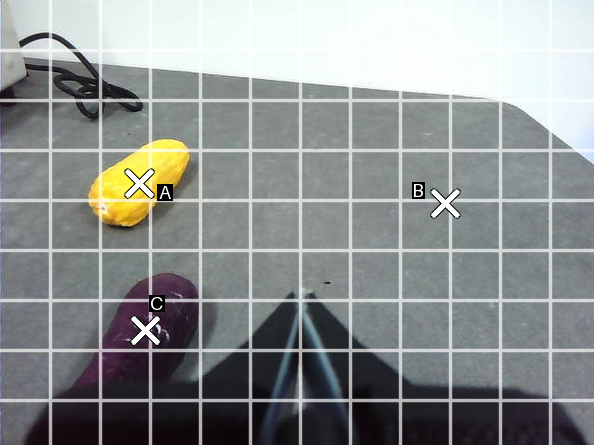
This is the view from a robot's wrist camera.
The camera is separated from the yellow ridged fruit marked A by 13.3 inches.
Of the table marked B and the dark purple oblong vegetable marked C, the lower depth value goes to the dark purple oblong vegetable.
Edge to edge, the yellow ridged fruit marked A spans 1.7 inches.
